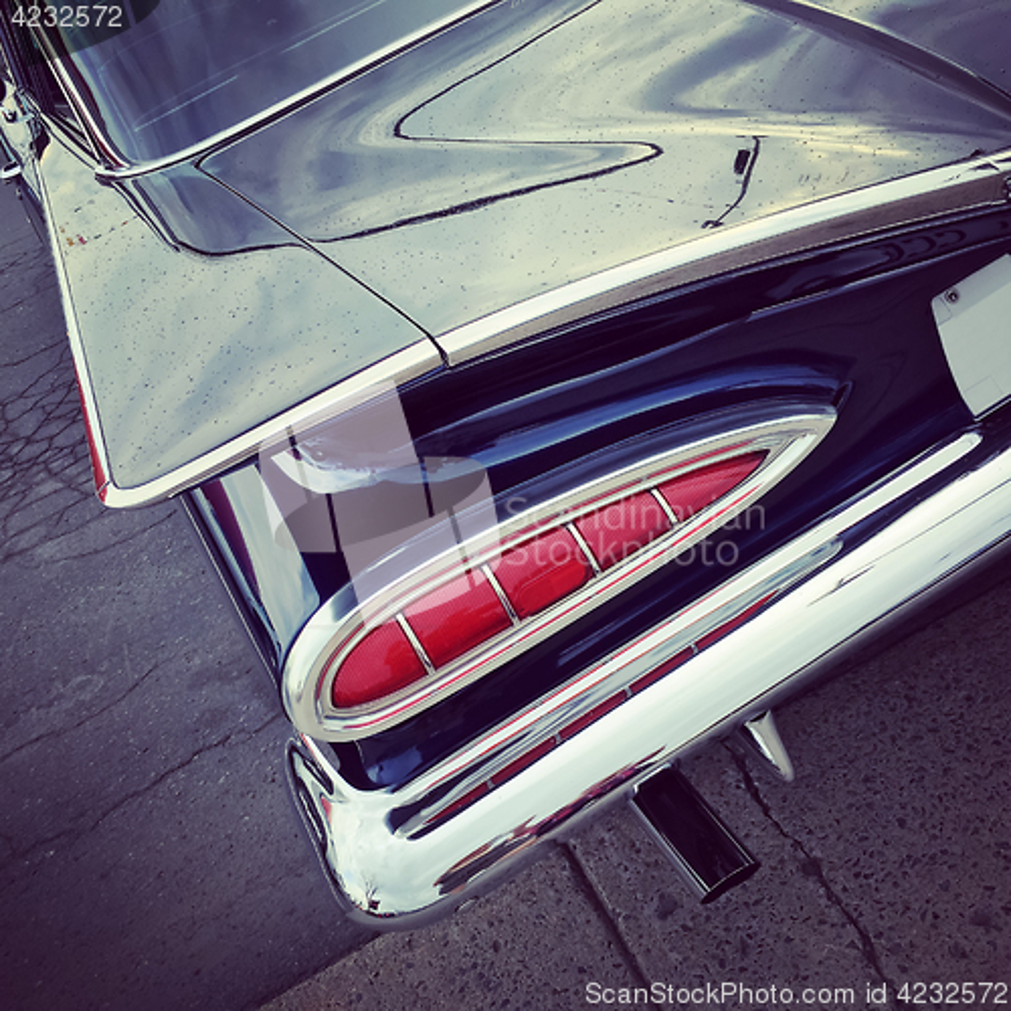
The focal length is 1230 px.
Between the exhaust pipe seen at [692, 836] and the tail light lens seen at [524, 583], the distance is 1.1 feet.
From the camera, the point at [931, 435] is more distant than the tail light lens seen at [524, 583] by 0.6 feet.
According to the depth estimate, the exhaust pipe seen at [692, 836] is 3.9 feet from the camera.
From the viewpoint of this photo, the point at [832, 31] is 4.2 feet away.
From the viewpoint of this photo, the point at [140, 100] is 5.0 feet away.
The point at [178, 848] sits 5.7 feet from the camera.
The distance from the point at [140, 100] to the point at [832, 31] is 2.7 feet.
